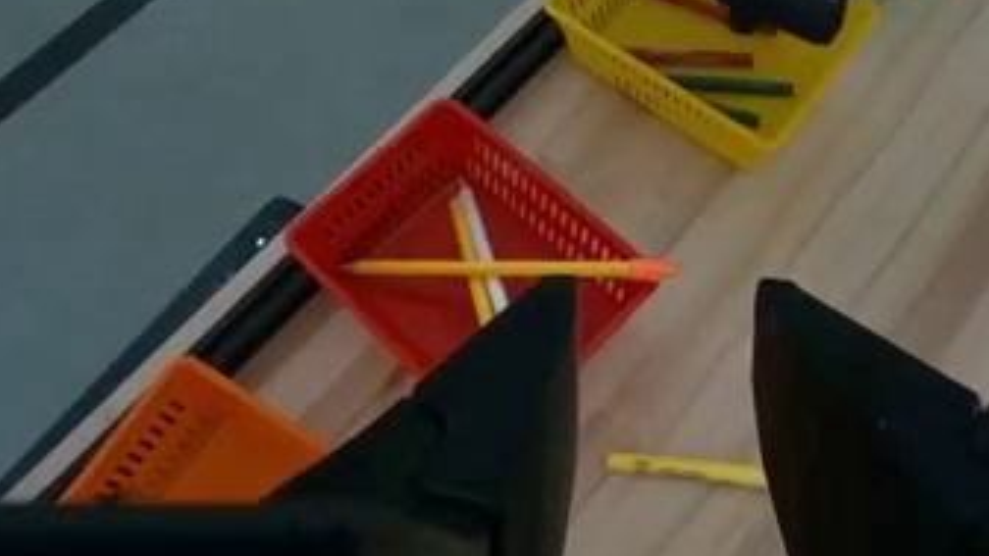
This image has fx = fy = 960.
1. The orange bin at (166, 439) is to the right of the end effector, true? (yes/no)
no
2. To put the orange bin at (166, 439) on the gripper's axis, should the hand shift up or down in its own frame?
down
